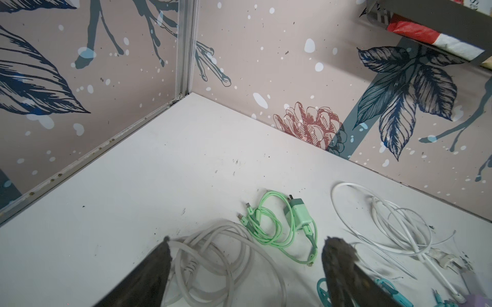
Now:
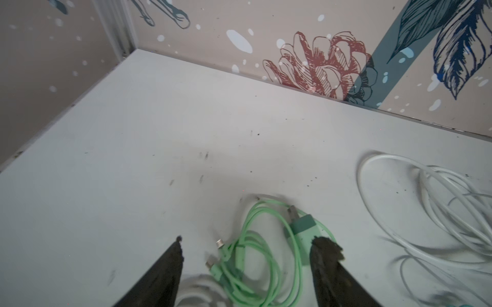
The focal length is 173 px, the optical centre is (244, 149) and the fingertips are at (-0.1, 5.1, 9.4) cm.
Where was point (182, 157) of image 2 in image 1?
[222, 159]
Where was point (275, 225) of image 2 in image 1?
[278, 207]
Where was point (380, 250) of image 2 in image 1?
[344, 236]
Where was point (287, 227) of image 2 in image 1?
[287, 204]
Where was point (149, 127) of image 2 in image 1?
[201, 139]
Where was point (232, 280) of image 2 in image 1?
[255, 224]
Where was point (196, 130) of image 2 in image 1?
[230, 146]
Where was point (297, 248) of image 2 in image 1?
[292, 216]
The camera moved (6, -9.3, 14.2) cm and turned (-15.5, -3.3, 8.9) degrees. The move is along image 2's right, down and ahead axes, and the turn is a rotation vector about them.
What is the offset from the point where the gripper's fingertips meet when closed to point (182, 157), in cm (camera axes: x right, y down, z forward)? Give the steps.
In image 1: (222, 159)
Lens distortion: small
Corrected for the turn = (222, 159) rotated by (15.5, 3.3, -8.9) degrees = (230, 114)
Shift in x = 230 - 182 = 48 px
Pixels from centre = 230 - 244 = -14 px
Depth = (focal length × move right - pixels from centre × move ahead) / shift = (173 × 6 - (-14) × 14.2) / 48 = (1038 - (-198.8)) / 48 = 1236.8 / 48 = 25.8 cm
Right of the camera = (x - centre x) × depth / focal length = (182 - 244) × 25.8 / 173 = -9.2 cm
Down from the camera = (y - centre y) × depth / focal length = (157 - 149) × 25.8 / 173 = 1.2 cm
From the fingertips = (right, down, depth) - fingertips = (-9.2, 1.2, 25.8) - (-0.1, 5.1, 9.4) = (-9.1, -3.9, 16.4) cm
Between the fingers? no
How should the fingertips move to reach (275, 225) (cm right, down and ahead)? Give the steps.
In image 1: (278, 207)
Lens distortion: small
Corrected for the turn = (278, 207) rotated by (15.5, 3.3, -8.9) degrees = (291, 152)
Shift in y = 152 - 225 = -73 px
Pixels from centre = 152 - 149 = 3 px
Depth = (focal length × move down - pixels from centre × move ahead) / shift = (173 × (-9.3) - 3 × 14.2) / (-73) = (-1608.9 - 42.6) / (-73) = -1651.5 / (-73) = 22.6 cm
Right of the camera ≈ 4.0 cm
Down from the camera ≈ 9.3 cm
From the fingertips = (right, down, depth) - fingertips = (4.0, 9.3, 22.6) - (-0.1, 5.1, 9.4) = (4.1, 4.2, 13.2) cm
Between the fingers? no
